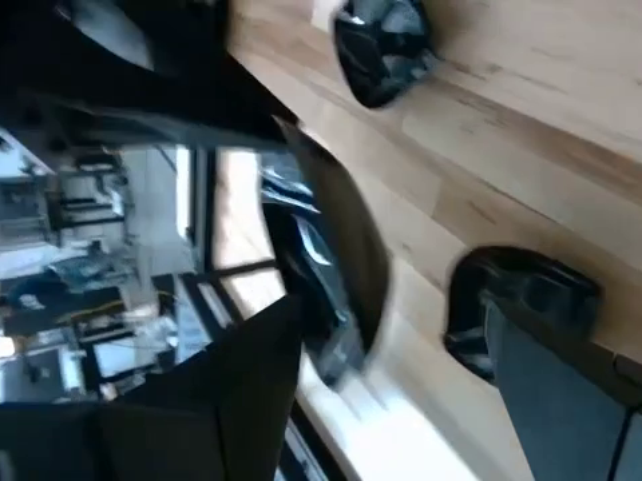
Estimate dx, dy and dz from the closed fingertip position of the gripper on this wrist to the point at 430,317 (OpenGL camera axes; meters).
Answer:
(0.060, -0.037, -0.206)

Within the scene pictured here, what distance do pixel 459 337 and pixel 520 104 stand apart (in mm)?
140

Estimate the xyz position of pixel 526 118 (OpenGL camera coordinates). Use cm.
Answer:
(11.1, 6.6, -22.4)

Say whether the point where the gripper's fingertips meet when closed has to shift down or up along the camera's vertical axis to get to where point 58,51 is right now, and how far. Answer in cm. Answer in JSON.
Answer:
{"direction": "up", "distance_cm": 6.7}

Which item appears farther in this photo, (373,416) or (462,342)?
(373,416)

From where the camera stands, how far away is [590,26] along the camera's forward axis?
7.46 inches

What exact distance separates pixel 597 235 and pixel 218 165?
532mm

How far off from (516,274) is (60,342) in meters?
4.478

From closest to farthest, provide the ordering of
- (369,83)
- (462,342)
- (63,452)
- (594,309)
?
(63,452) < (594,309) < (462,342) < (369,83)

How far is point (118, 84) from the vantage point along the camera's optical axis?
12.2cm

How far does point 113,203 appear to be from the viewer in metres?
4.737

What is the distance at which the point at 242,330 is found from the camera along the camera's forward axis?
0.084m

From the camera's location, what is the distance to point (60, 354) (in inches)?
153.78

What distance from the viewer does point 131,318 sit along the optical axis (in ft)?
13.922

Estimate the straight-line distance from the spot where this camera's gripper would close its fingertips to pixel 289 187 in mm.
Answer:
49

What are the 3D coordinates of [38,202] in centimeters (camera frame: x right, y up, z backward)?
(-263.8, 35.7, -431.3)

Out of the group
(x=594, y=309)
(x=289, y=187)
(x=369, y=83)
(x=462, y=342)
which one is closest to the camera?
(x=289, y=187)

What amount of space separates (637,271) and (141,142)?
0.215 meters

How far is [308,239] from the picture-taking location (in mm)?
121

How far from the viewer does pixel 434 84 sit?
276 millimetres

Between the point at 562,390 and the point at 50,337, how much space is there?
4586 millimetres

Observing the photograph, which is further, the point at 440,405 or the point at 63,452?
the point at 440,405

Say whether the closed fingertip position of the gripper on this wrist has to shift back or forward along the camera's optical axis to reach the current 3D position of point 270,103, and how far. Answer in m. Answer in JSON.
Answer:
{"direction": "forward", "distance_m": 0.032}

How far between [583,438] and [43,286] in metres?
4.839

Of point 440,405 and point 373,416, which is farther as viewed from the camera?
point 373,416

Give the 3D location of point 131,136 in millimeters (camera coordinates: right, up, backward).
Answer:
(-61, 34, -147)

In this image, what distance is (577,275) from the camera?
18.9 centimetres
